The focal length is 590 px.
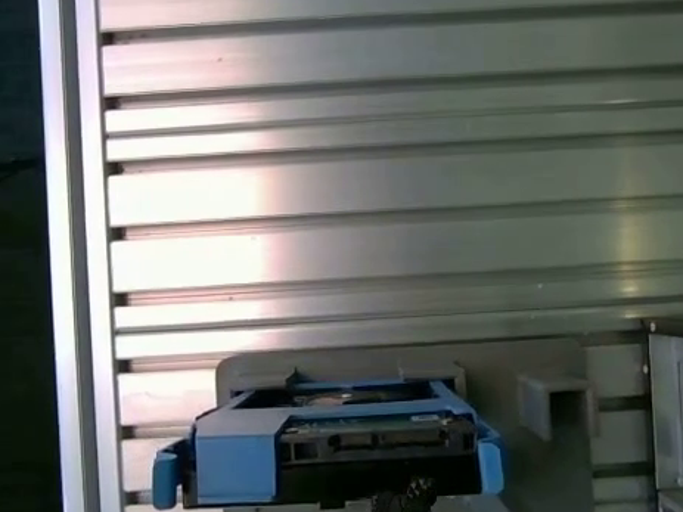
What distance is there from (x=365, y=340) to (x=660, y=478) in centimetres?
19.0

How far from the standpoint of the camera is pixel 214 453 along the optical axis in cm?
18.8

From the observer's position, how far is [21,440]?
1.172 m

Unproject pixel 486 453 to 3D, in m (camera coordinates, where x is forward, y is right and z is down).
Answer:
(0.183, 0.047, 0.064)

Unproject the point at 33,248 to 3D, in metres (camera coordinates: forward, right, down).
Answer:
(1.202, -0.623, -0.014)

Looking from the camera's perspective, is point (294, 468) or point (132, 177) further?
point (132, 177)

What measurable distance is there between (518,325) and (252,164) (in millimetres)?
186

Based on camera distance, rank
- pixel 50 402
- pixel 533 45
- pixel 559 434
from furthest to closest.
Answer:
pixel 50 402
pixel 533 45
pixel 559 434

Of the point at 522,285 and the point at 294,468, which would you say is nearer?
the point at 294,468

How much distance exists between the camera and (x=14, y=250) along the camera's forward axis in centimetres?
120.4

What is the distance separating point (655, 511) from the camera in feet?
1.081

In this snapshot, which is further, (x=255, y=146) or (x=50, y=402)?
(x=50, y=402)

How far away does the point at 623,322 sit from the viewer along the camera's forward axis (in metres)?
0.340

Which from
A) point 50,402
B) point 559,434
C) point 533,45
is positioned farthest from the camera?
point 50,402

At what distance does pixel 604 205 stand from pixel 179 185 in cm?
25.6

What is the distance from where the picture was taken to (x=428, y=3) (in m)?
0.358

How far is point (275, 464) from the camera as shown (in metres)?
0.187

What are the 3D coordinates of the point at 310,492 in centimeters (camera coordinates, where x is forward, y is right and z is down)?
(19.0, -1.0, 7.8)

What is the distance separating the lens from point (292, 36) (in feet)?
1.183

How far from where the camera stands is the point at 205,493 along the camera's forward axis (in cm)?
18.7

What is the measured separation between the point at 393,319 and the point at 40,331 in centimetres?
106.1

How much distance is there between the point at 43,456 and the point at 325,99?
1.118m
